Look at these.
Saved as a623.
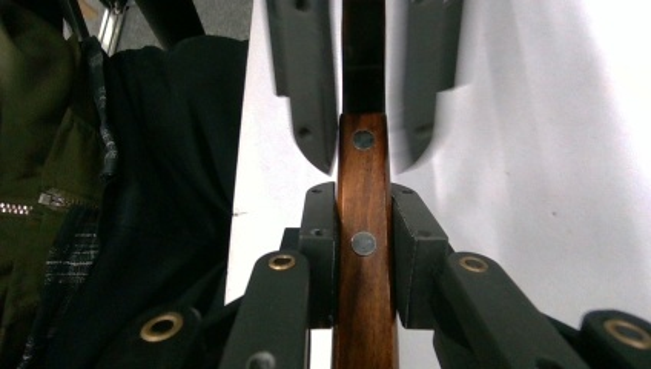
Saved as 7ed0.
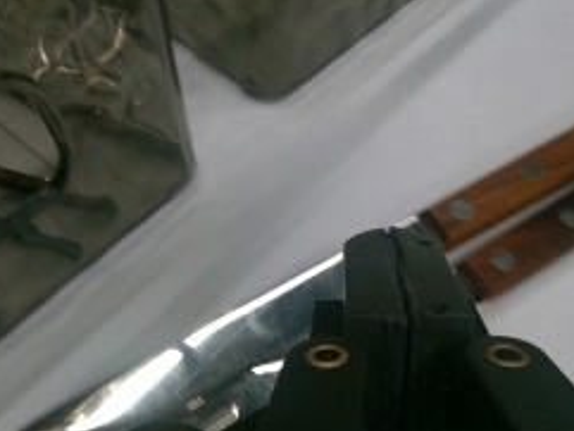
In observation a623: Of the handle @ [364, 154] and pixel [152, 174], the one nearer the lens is the handle @ [364, 154].
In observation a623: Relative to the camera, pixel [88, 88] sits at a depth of 24.3 cm.
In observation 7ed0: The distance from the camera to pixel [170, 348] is 12.9 cm.
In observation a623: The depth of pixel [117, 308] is 21.6 cm.
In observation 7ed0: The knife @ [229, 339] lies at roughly 13.0 cm from the camera.
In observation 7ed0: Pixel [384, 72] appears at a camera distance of 18.2 cm.
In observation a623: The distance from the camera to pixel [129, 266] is 22.4 cm.
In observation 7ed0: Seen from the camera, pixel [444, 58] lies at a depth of 18.6 cm.
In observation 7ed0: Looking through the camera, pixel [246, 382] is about 11.4 cm away.
